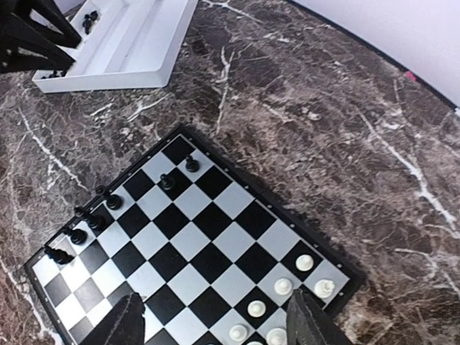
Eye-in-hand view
<question>Which way is the board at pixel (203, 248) from the fingertips, left or right, and how far?</question>
<answer>The left/right displacement of the board relative to the tool tip is 1.2 centimeters to the left.</answer>
<question>Operator check: the black pawn at pixel (113, 202) left or right of TCP?</question>
<answer>In the photo, the black pawn at pixel (113, 202) is found to the left of the gripper.</answer>
<question>how far forward along the gripper's pointing direction is the black pawn at pixel (113, 202) relative to the finger tips</question>
<answer>The black pawn at pixel (113, 202) lies ahead of the gripper tips, along the gripper axis, by 21.8 centimeters.</answer>
